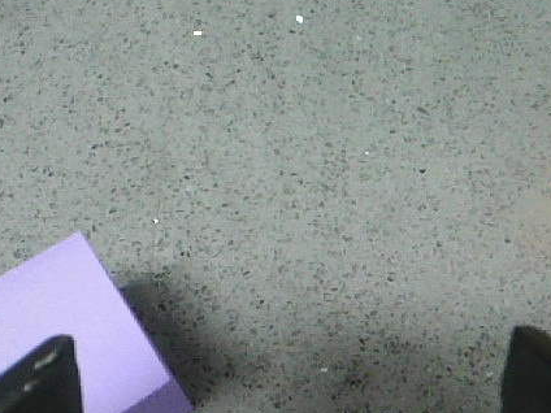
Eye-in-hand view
Relative to the camera, the spot at (499, 26) sits at a depth of 33.1 centimeters.
In camera coordinates, the spot at (140, 129) has a depth of 30.2 centimeters.
From the lens, the spot at (309, 242) is about 27.8 centimeters away.
